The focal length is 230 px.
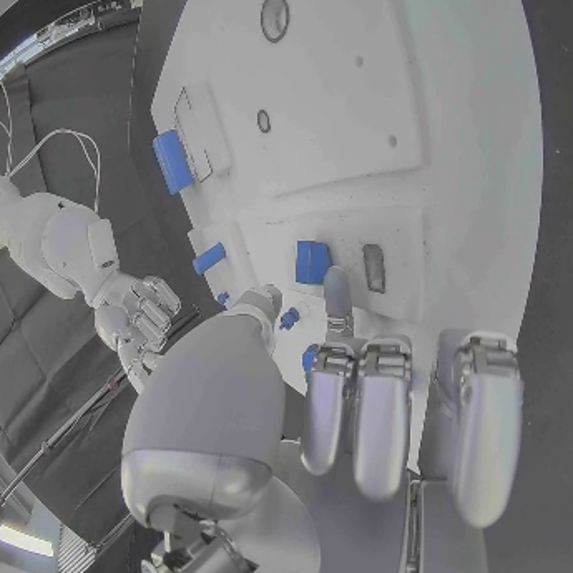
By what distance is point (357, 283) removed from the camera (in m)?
0.134

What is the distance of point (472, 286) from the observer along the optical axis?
0.086m

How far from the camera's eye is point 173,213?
0.432m

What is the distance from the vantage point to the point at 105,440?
2.563 ft

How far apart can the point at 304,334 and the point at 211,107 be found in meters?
0.197

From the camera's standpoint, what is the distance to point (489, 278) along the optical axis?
0.079m

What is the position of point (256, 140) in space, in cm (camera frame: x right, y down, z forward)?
(-2.1, -8.1, 14.4)

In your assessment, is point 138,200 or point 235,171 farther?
point 138,200

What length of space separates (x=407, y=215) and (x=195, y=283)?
54.2 cm

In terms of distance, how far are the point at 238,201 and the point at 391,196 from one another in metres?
0.150

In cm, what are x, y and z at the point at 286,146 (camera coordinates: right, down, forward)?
(0.0, -6.8, 12.8)

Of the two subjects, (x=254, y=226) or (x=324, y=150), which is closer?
(x=324, y=150)

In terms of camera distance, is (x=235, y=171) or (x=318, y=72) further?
(x=235, y=171)

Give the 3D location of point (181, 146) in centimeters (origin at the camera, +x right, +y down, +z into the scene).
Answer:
(-12.3, -13.5, 23.3)

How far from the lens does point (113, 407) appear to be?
0.830 metres

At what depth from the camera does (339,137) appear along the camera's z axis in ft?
0.330

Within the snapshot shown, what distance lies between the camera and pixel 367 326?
15.5cm

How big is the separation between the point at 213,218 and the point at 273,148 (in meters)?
0.160

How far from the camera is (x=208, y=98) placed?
16.5 cm

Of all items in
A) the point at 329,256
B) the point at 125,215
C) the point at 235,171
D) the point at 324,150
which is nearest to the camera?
the point at 324,150

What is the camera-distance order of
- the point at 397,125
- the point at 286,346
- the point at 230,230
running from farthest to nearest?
the point at 286,346, the point at 230,230, the point at 397,125

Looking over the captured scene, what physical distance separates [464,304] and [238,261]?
212 mm

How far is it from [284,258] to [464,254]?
127mm
